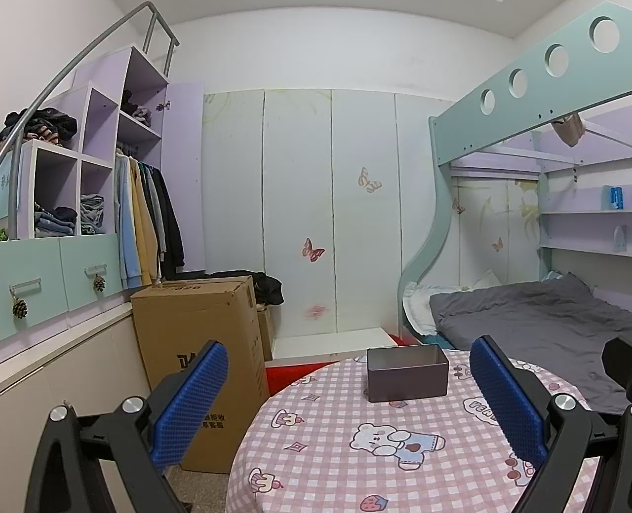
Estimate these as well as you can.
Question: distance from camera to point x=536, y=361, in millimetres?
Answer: Roughly 830 millimetres.

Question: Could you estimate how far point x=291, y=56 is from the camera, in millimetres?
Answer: Maybe 1626 millimetres.

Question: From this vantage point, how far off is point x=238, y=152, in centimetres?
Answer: Roughly 164.4 centimetres.

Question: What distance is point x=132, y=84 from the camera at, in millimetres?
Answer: 1317 millimetres or so.

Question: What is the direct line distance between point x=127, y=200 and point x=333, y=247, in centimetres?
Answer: 111.0 centimetres

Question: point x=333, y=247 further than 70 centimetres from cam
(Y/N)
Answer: Y

